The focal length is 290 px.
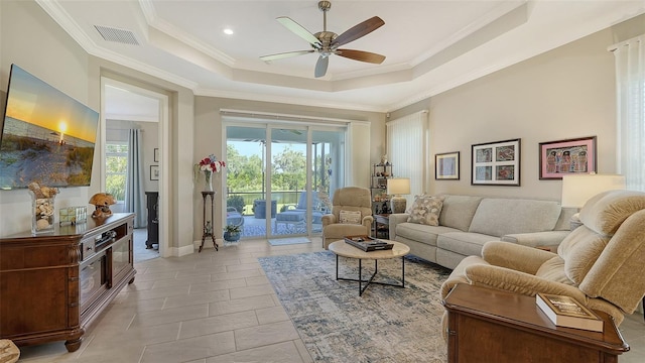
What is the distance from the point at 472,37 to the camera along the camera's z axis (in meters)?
3.44

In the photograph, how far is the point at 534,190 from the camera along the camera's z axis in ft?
11.5

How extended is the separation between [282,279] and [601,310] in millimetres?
2830

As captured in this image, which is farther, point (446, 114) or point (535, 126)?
point (446, 114)

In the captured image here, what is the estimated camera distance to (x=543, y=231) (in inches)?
122

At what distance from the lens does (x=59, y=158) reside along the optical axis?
2.58 m

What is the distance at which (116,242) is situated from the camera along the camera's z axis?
2.82 m

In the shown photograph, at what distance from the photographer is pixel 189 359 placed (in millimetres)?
1961

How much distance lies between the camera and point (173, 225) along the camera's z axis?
4.59 metres

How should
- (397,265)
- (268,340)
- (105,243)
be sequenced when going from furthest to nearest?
(397,265) > (105,243) > (268,340)

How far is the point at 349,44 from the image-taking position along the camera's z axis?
3.89m

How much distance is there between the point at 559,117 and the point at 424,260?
2.43 metres

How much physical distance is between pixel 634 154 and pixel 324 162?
459 centimetres

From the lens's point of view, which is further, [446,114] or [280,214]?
[280,214]

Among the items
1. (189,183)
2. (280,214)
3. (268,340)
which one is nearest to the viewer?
(268,340)

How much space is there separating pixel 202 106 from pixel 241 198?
1.84 metres

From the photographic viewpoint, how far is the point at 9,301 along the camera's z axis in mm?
1924

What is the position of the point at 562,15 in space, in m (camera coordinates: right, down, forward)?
(2.28, -1.58, 2.74)

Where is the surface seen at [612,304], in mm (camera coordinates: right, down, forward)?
(1376, 581, 1368)

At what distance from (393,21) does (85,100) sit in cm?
357

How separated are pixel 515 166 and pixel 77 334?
186 inches

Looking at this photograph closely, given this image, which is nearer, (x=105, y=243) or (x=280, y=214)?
(x=105, y=243)

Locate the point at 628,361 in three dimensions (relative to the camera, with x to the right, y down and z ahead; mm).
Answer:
(2026, 1192, 1909)
